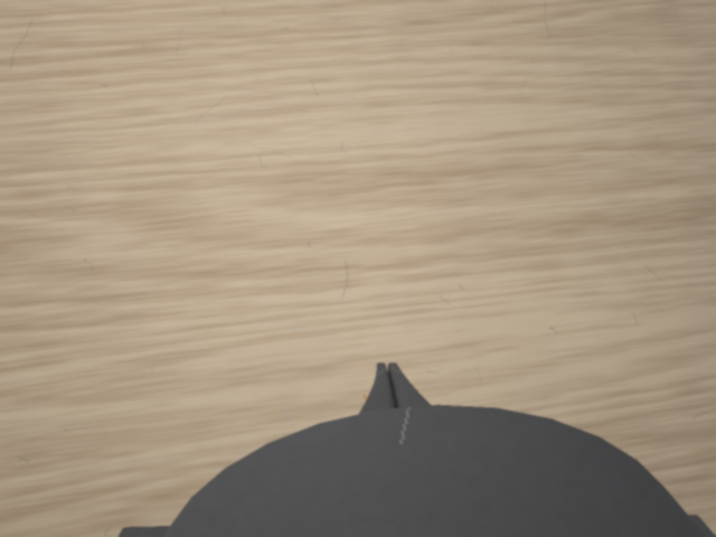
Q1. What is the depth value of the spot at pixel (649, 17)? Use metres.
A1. 0.297

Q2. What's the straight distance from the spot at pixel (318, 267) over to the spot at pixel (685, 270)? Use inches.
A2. 8.6

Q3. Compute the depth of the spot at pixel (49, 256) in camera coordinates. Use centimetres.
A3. 21.2

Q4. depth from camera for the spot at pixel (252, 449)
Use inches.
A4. 7.3

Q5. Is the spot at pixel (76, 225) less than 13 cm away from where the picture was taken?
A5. no

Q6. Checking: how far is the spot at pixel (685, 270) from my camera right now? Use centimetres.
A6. 22.7

